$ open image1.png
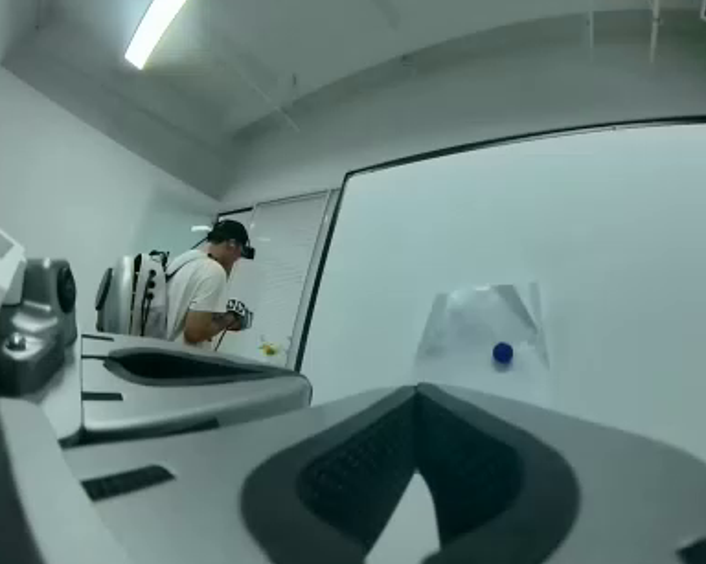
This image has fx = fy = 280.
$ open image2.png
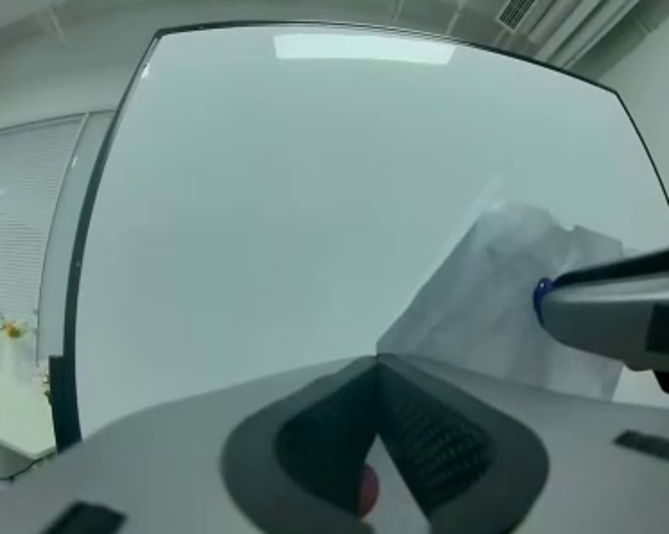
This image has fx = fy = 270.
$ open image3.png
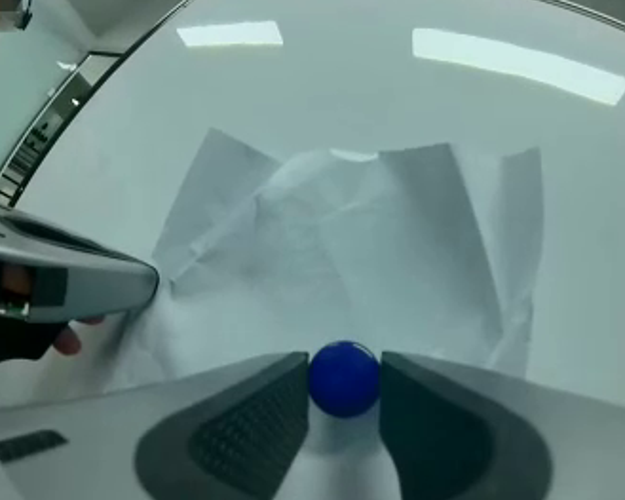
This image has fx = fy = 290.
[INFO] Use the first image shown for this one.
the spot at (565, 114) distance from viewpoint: 1.1 meters
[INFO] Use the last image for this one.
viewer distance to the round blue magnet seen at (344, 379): 0.1 meters
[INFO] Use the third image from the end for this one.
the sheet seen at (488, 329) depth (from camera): 0.4 meters
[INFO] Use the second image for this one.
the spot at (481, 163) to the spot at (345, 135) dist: 0.2 meters
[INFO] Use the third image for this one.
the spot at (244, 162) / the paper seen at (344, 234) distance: 0.1 meters
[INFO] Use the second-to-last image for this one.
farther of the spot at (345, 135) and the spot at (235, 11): the spot at (235, 11)
